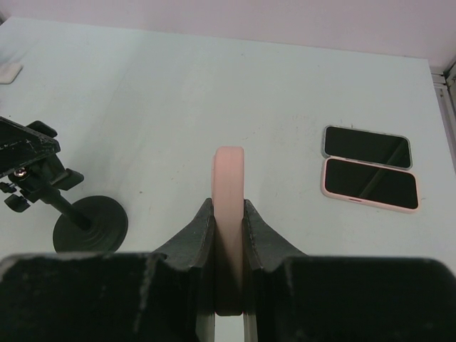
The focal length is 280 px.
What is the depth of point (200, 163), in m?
0.498
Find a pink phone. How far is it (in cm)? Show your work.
Pixel: (382, 187)
Edge pixels: (323, 175), (417, 193)
Size in the image = sqrt((417 - 323)^2 + (193 - 175)^2) = 96 px
Real size ≈ 15.1 cm
Distance from the camera = focal length * real size / size in the image = 280 * 15.1 / 96 = 44.0 cm
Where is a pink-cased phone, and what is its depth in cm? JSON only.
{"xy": [331, 195], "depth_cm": 45.0}
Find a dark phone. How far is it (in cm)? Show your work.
Pixel: (344, 142)
Edge pixels: (324, 139), (409, 153)
Size in the image = sqrt((409 - 324)^2 + (153 - 139)^2) = 86 px
Real size ≈ 14.8 cm
Distance from the camera = focal length * real size / size in the image = 280 * 14.8 / 86 = 48.2 cm
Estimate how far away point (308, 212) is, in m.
0.443
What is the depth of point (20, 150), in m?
0.257
